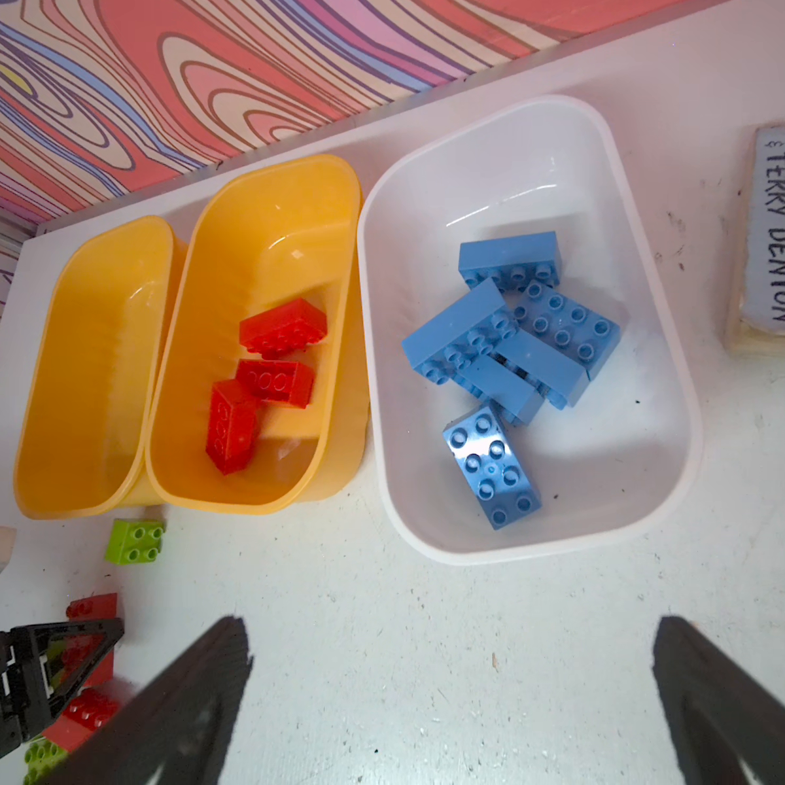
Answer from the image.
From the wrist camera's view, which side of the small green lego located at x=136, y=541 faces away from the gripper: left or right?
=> Left.
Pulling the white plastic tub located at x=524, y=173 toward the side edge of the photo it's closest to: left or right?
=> Right.
